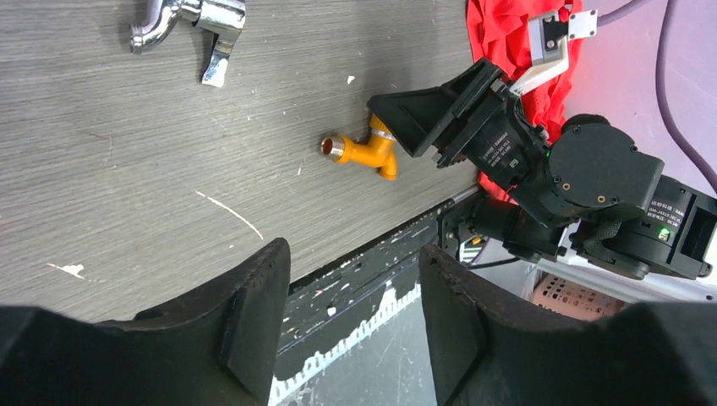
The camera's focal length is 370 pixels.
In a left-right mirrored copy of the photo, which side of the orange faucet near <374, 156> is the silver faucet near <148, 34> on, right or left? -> right
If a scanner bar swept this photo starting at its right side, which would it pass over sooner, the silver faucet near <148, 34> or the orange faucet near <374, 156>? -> the orange faucet
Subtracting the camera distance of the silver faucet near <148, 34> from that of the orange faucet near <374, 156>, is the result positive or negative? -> positive
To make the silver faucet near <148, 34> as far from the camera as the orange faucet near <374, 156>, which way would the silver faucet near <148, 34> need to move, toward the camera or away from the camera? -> away from the camera
